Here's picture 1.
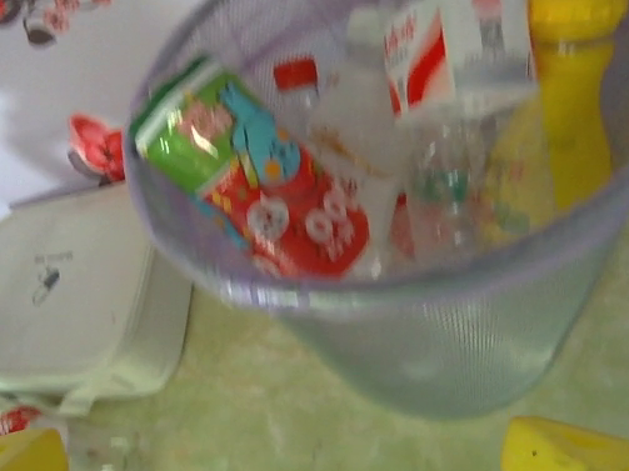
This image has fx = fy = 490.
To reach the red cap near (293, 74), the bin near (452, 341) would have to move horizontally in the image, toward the left.
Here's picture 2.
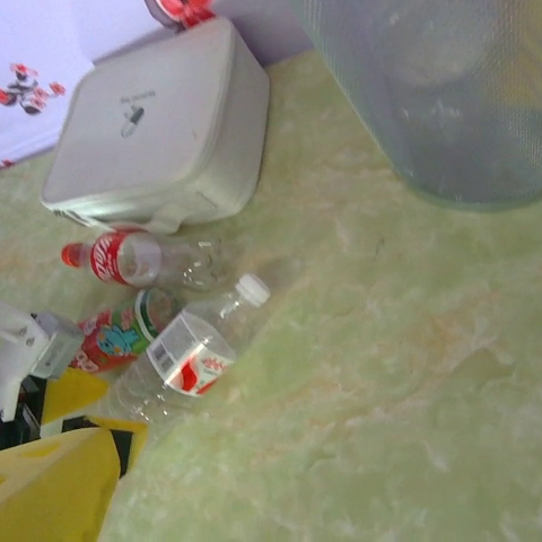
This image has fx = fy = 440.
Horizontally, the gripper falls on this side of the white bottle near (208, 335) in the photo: right
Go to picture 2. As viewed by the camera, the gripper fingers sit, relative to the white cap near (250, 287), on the right.
